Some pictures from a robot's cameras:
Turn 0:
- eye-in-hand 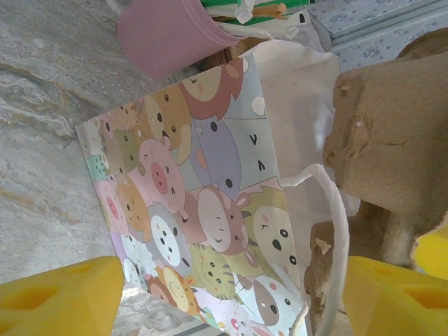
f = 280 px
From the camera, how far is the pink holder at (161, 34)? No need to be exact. 0.31 metres
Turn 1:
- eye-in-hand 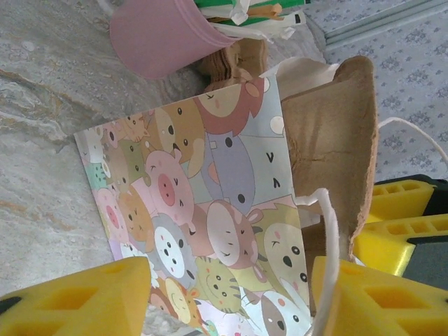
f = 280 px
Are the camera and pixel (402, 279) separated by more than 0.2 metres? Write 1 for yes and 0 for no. 0
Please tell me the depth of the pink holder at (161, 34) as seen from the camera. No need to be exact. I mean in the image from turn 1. 0.30 metres
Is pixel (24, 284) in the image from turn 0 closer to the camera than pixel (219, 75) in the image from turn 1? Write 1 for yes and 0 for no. 1
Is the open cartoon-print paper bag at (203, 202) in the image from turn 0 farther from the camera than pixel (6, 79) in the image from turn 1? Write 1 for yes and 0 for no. 0
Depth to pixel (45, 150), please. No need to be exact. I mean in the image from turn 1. 0.30 metres
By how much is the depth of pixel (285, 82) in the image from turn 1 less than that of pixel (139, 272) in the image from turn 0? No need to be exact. 0.14 metres
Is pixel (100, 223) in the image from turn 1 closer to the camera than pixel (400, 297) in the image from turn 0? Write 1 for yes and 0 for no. 0
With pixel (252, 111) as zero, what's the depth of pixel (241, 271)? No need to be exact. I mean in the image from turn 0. 0.05 metres
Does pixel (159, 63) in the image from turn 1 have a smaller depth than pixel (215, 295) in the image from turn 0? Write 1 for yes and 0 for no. 0
